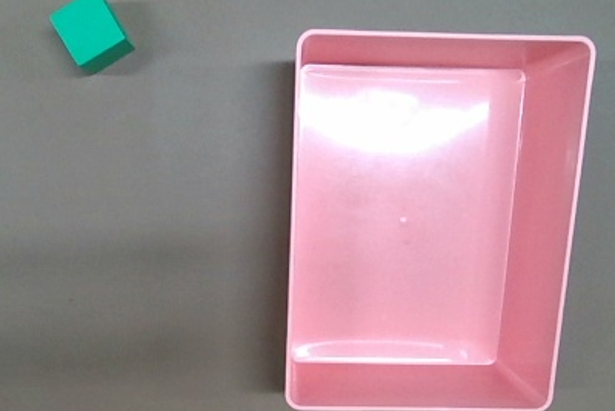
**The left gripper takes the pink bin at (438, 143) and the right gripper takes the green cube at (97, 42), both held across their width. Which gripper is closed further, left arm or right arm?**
right arm

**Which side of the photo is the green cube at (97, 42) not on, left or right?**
right

